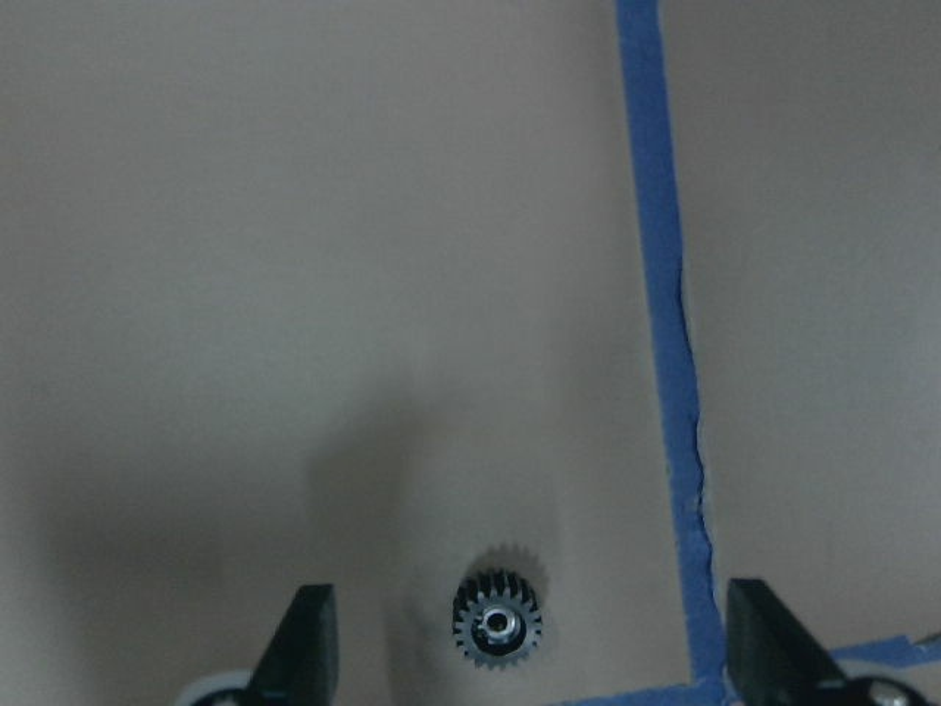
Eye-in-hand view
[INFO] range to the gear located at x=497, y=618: 18.5 centimeters
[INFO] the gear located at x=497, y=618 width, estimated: 2.4 centimeters
